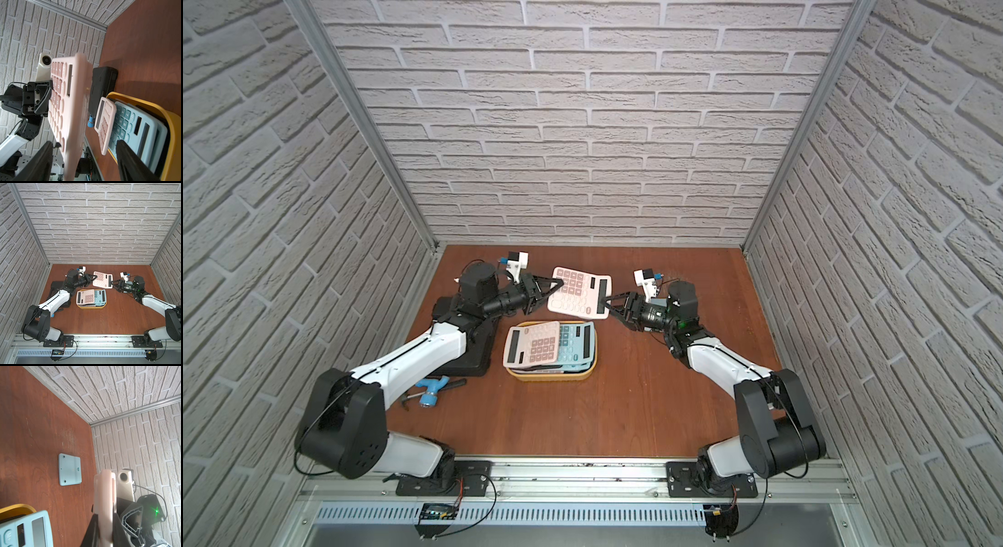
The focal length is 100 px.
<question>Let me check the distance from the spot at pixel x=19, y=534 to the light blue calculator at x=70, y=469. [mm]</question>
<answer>~275 mm</answer>
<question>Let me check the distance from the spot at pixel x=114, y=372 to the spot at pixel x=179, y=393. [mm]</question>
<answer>~457 mm</answer>
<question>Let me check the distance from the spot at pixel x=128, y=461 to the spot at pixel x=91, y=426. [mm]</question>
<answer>~386 mm</answer>
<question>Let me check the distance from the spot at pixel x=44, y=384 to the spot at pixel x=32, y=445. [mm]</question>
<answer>~250 mm</answer>
